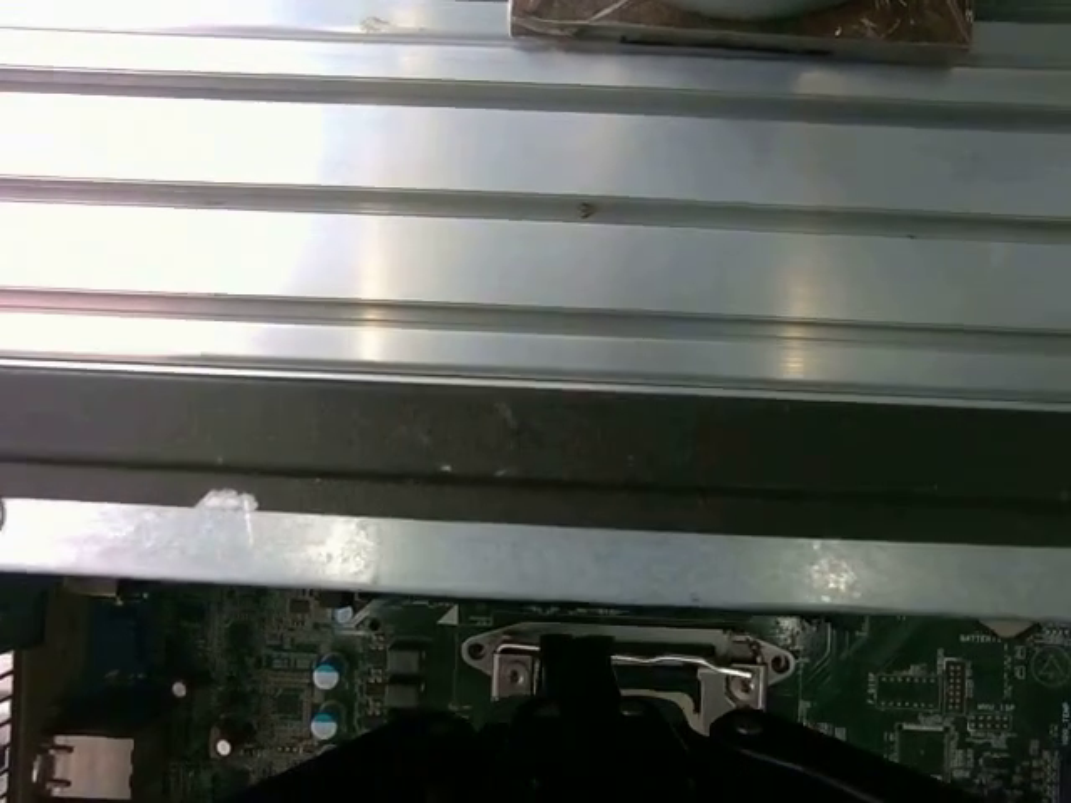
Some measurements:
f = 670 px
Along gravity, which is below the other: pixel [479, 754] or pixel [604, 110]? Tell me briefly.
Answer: Of pixel [479, 754] and pixel [604, 110], pixel [604, 110] is lower.
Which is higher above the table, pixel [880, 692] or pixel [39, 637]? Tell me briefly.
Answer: Of pixel [880, 692] and pixel [39, 637], pixel [39, 637] is higher.
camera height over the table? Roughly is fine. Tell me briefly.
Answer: The camera is 238 mm above the table.
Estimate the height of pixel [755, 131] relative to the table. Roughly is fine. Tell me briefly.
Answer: Pixel [755, 131] is 0 mm above the table.
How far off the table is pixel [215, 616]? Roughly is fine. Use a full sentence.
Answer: Relative to the table, the height of pixel [215, 616] is 33 mm.
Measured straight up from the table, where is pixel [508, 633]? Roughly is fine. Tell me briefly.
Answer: Pixel [508, 633] is 38 mm above the table.
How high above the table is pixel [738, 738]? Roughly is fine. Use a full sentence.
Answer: Relative to the table, the height of pixel [738, 738] is 131 mm.
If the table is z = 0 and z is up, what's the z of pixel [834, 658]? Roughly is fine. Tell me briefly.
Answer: Measured up from the table, pixel [834, 658] is at 33 mm.
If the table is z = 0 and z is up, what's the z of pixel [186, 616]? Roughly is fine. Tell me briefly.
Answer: Measured up from the table, pixel [186, 616] is at 33 mm.
